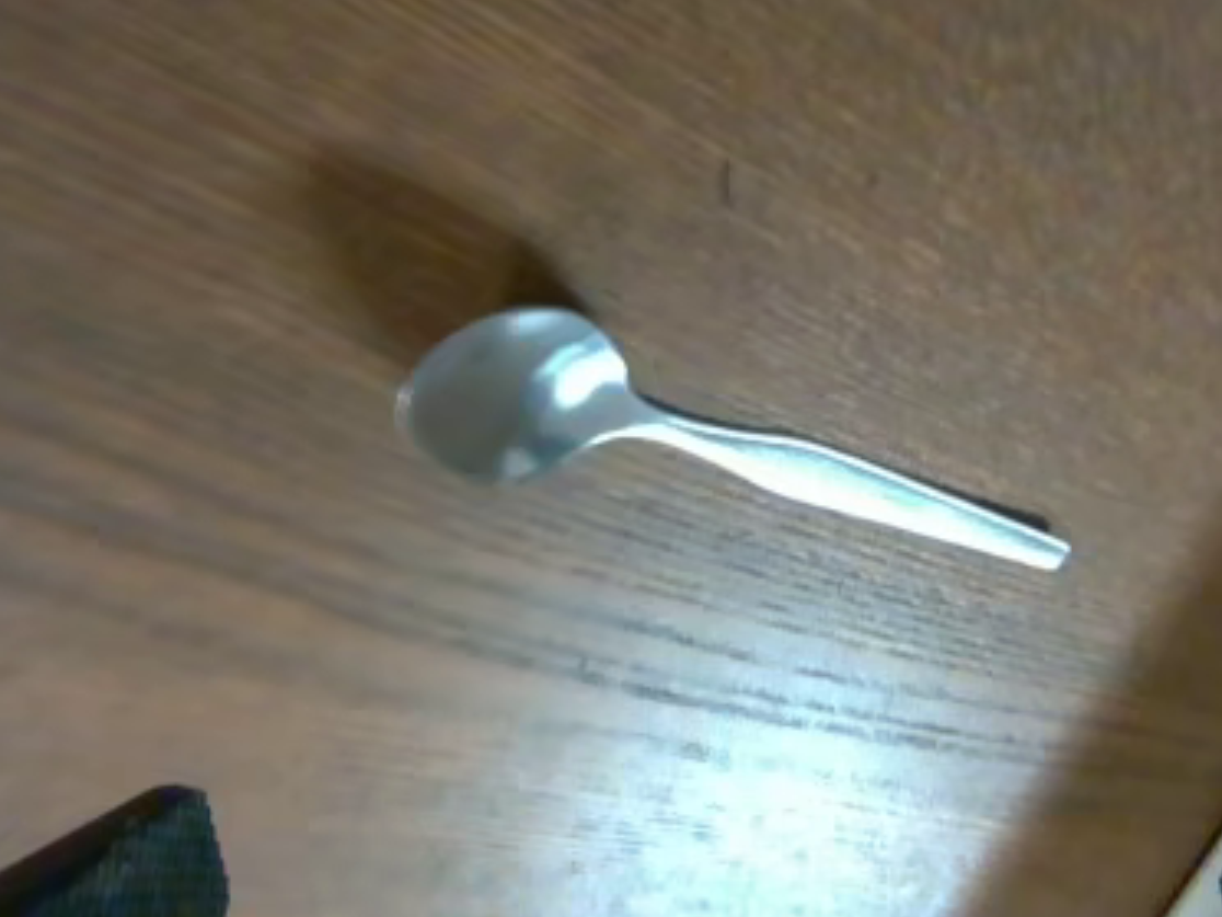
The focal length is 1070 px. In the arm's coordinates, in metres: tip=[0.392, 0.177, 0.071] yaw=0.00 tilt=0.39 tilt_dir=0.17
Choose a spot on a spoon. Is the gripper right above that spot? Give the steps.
Spoon: pixel (520, 396)
Where the gripper would land: (526, 490)
Offset right in the picture ~ -0.001 m
Offset up in the picture ~ 0.017 m
Picture right, in the arm's axes = (cos(yaw), sin(yaw)) = (cos(0.00), sin(0.00)) = (1.000, 0.000)
Picture up, in the arm's axes = (-sin(yaw), cos(yaw)) = (0.000, 1.000)
Move = offset right * picture right + offset up * picture up = -0.001 * (1.000, 0.000) + 0.017 * (0.000, 1.000) = (-0.001, 0.017) m
Target = tip + move = (0.392, 0.177) + (-0.001, 0.017) = (0.391, 0.194) m
Distance to move = sqrt((-0.001)**2 + 0.017**2) = 0.017 m
Lined up (within 0.02 m)? 0.017 < 0.02, so yes
